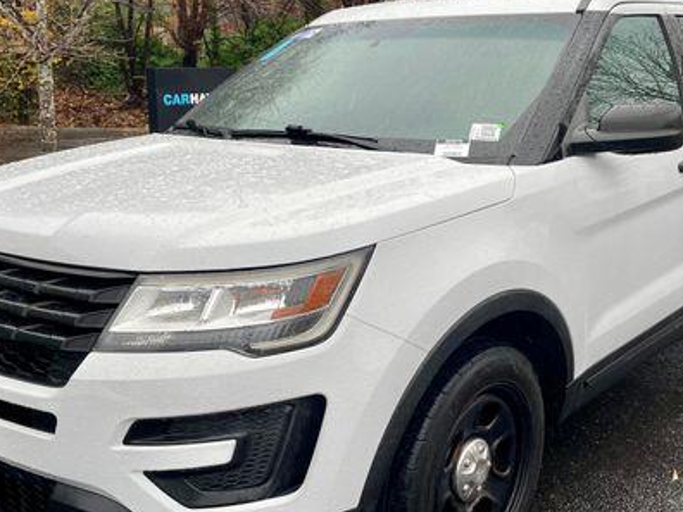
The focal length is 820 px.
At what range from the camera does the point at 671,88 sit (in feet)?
11.3

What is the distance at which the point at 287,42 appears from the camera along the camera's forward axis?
3.82m

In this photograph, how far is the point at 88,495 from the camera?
6.39 feet

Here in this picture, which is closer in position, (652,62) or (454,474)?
(454,474)

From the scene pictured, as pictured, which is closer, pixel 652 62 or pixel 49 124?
pixel 652 62

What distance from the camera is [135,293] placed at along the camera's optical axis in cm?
194

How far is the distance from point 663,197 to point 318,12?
12.7m

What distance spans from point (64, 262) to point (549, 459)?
2.28 meters

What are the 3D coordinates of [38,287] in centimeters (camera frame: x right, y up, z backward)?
(-74, -8, -203)

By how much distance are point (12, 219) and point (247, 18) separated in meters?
17.1

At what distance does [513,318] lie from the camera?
8.43ft

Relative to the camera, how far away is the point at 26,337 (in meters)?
2.01

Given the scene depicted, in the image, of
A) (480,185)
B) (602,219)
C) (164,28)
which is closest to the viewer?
(480,185)

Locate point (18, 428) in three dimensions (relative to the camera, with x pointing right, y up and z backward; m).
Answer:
(-0.79, -0.42, -2.02)

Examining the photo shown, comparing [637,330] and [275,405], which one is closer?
[275,405]

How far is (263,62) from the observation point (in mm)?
3733

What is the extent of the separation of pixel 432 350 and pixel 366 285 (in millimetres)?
285

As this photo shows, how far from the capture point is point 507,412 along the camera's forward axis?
2.65 m

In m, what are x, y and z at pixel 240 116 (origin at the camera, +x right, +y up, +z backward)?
(-0.40, 0.56, -3.31)

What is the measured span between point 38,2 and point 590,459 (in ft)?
17.8

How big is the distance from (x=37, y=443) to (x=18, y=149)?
36.0ft

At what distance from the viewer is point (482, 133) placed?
2.70 m

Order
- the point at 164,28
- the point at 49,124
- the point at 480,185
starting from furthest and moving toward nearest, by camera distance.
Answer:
the point at 164,28
the point at 49,124
the point at 480,185
